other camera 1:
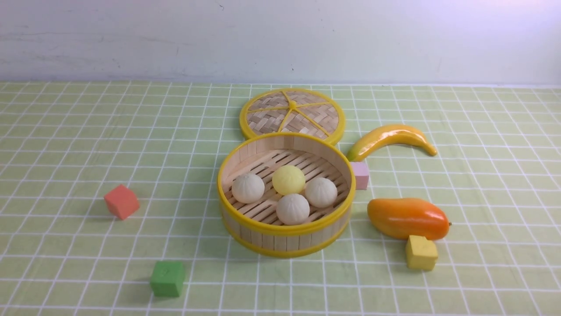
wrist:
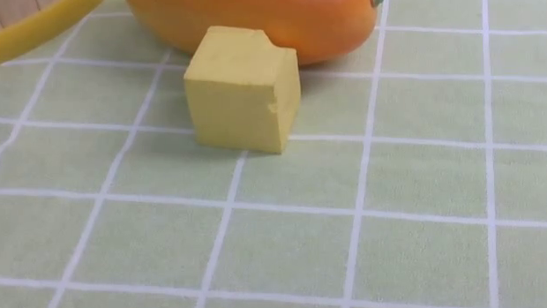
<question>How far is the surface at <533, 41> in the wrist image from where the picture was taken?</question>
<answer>35 centimetres</answer>
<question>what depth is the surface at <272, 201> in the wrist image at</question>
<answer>30 centimetres</answer>
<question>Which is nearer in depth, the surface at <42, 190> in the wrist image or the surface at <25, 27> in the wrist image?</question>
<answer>The surface at <42, 190> in the wrist image</answer>
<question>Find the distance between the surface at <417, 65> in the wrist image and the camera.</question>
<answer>35 centimetres</answer>
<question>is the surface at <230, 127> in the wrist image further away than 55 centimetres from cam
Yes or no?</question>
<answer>No</answer>
